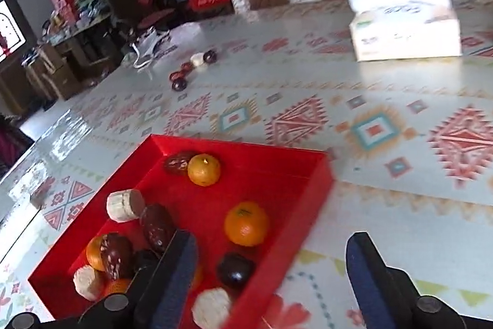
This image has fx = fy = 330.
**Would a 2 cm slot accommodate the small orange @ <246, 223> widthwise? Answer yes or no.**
no

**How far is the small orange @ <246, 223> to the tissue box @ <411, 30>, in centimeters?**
roughly 30.1 cm

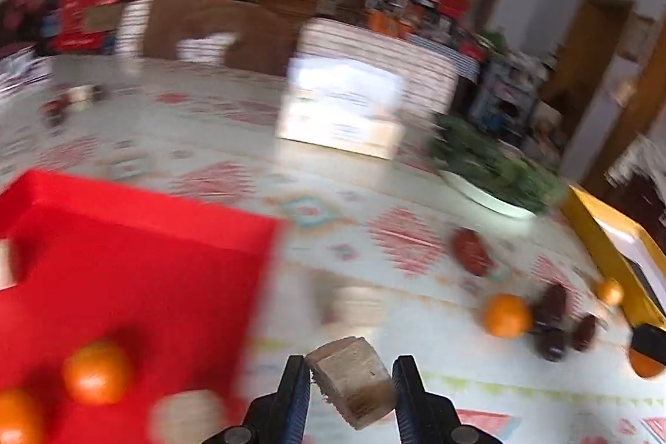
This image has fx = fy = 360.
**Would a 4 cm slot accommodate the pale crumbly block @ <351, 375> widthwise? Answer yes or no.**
yes

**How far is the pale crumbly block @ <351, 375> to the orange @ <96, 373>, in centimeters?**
roughly 12.2 cm

